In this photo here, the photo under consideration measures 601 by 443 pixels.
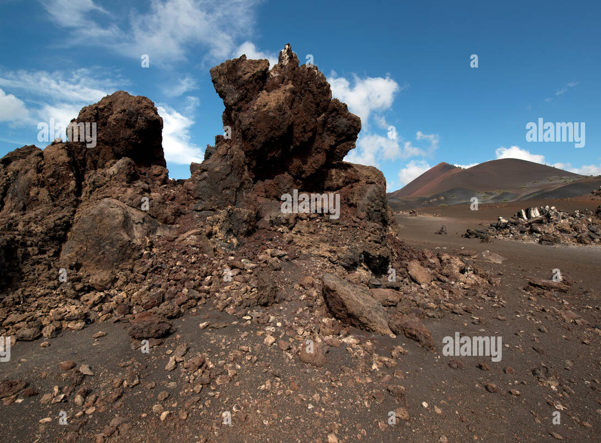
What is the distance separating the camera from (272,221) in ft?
27.1

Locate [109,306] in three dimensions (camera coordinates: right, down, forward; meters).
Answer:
(-3.54, 1.58, 5.36)

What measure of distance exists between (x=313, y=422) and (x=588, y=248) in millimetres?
18618

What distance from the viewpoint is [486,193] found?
49782 millimetres

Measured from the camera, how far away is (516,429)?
11.2 feet

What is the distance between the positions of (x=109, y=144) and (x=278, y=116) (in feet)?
15.6

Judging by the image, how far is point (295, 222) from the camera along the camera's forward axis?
8.51m

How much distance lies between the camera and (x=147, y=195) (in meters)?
7.66

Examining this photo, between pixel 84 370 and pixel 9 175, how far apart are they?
20.8 feet

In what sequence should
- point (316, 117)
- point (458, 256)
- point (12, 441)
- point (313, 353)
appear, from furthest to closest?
point (458, 256) → point (316, 117) → point (313, 353) → point (12, 441)

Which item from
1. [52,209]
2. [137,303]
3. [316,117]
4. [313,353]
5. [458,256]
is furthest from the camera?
[458,256]

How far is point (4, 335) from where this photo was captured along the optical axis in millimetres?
4564

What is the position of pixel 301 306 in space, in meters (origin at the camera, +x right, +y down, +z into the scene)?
(0.03, 1.73, 5.72)

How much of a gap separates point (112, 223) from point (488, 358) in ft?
26.2

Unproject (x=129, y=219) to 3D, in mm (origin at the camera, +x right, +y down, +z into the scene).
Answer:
(-3899, -27, 6653)

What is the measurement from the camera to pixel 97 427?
10.3ft

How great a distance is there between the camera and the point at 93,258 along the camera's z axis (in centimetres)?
601

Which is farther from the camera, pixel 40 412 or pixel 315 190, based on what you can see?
pixel 315 190

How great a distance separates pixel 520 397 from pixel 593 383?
1473 mm

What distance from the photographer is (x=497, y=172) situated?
59.6m

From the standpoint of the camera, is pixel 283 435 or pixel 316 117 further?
pixel 316 117

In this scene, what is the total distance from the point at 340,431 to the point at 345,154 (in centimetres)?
784
